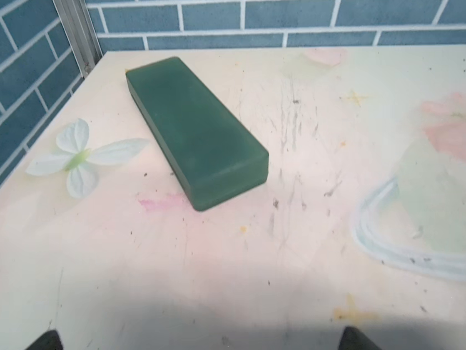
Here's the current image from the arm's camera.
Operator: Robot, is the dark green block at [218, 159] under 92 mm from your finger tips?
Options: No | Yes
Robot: No
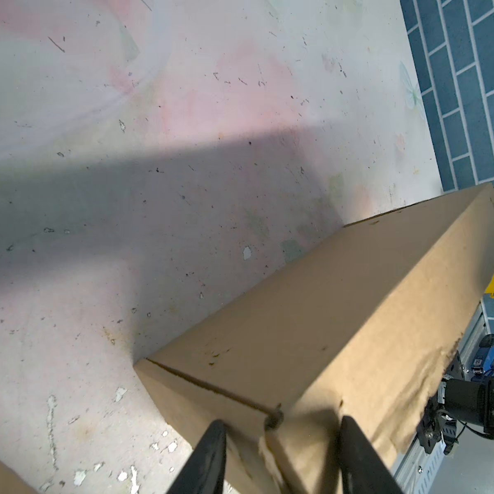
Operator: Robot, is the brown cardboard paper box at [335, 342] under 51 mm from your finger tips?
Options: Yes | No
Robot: Yes
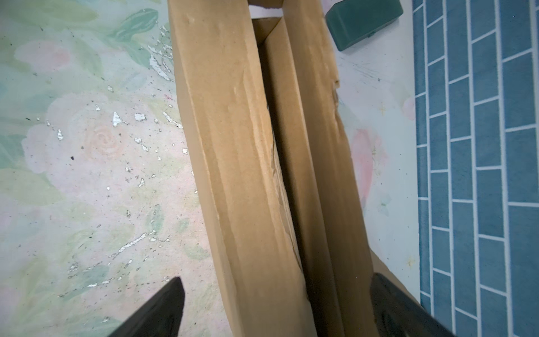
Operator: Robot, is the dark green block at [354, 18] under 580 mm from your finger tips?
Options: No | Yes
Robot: Yes
